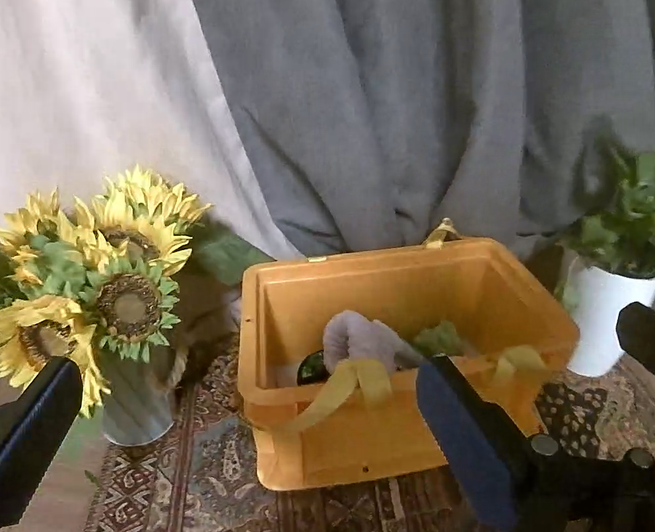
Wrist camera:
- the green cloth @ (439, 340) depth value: 45.3 centimetres.
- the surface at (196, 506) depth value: 32.2 centimetres.
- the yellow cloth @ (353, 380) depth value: 27.5 centimetres.
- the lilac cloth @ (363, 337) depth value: 36.3 centimetres.
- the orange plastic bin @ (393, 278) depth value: 44.7 centimetres.
